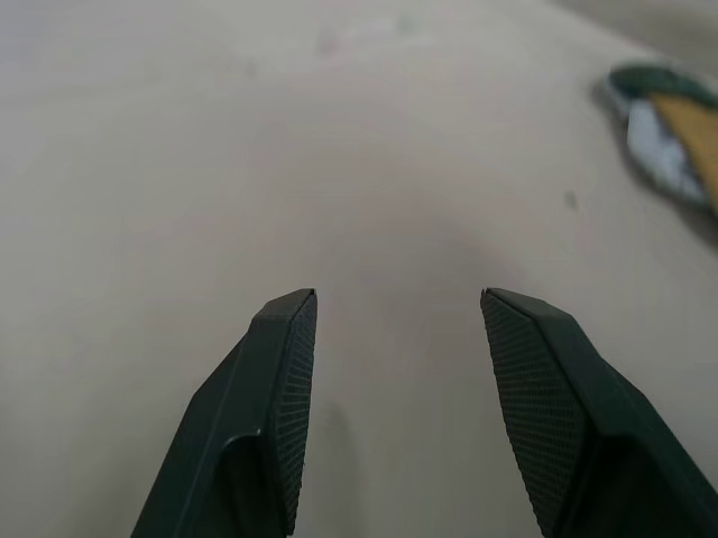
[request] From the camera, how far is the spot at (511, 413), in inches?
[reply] Approx. 3.3 in
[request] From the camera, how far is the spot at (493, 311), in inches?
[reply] Approx. 3.8 in
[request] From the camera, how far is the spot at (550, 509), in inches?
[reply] Approx. 2.7 in
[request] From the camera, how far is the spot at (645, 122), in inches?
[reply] Approx. 10.8 in
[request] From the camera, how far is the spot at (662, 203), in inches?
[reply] Approx. 9.3 in
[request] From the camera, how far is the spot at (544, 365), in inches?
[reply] Approx. 2.7 in
